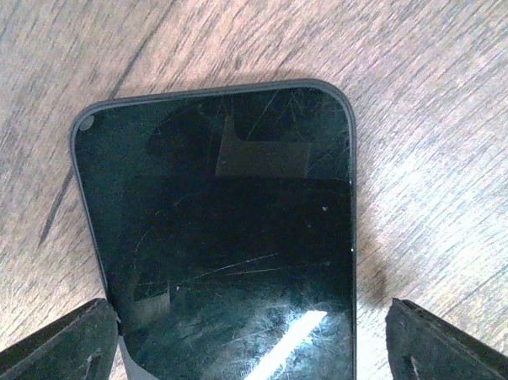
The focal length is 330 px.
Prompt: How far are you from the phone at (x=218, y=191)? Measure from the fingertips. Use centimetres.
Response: 3.9 cm

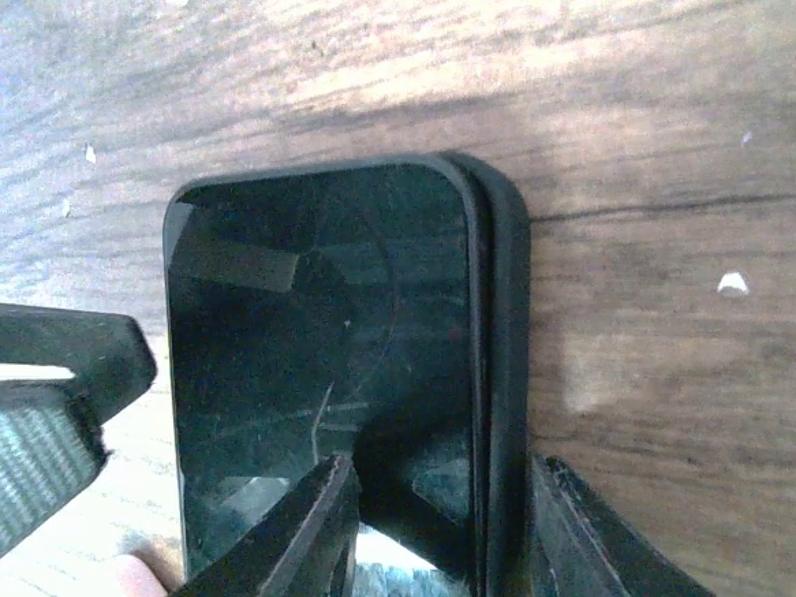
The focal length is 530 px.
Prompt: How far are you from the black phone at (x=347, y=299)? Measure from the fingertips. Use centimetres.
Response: 3.8 cm

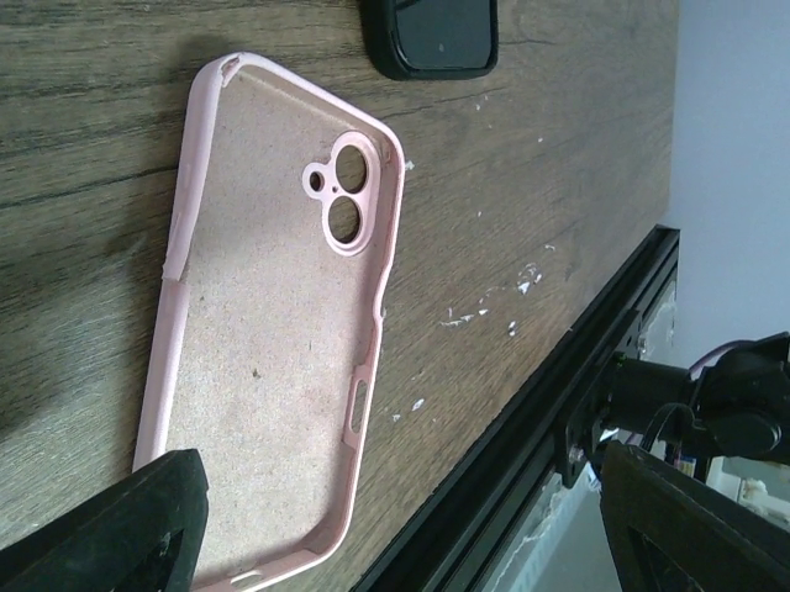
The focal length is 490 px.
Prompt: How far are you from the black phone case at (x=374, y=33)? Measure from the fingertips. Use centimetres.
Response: 14.1 cm

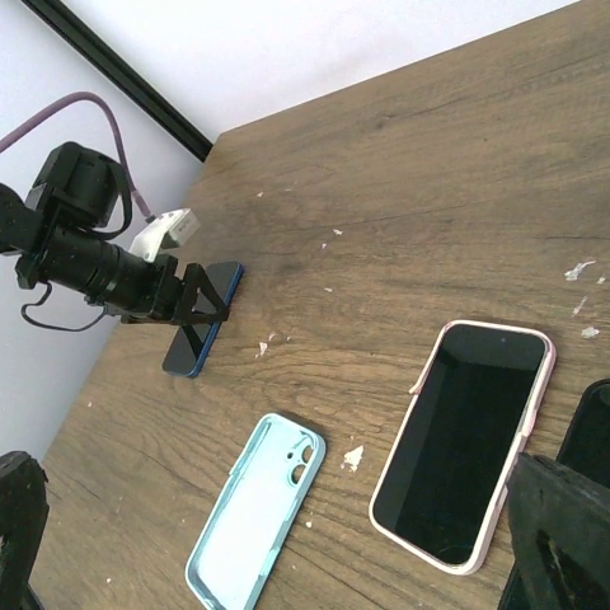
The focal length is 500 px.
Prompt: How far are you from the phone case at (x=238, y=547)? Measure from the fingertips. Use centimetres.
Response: 33.4 cm

